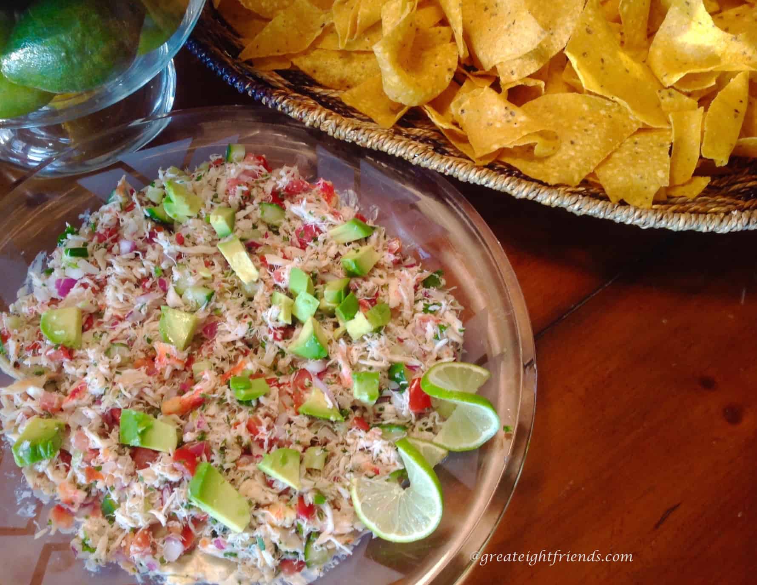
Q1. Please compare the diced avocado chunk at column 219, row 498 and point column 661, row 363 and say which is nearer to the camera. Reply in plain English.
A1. Going with the diced avocado chunk at column 219, row 498.

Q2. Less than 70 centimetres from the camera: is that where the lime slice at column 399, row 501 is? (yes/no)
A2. Yes

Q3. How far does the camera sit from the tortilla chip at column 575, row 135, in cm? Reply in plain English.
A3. About 43.3 centimetres.

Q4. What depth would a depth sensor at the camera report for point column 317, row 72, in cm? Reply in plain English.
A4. Roughly 46.8 centimetres.

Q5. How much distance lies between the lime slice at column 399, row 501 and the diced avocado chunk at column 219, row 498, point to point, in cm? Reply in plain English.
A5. About 8.5 centimetres apart.

